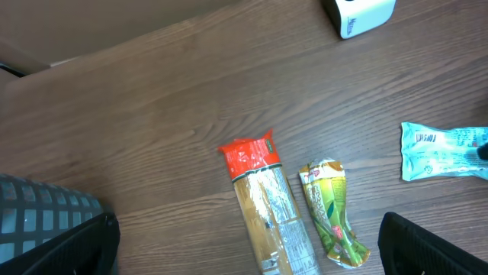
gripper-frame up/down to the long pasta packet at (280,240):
Down: 0.199 m.
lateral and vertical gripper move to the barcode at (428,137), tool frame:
Right: 0.271 m / down: 0.087 m.
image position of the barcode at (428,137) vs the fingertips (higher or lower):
Higher.
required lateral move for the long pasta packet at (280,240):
Right.
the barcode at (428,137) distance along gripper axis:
0.256 m.
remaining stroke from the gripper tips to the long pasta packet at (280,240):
0.170 m.
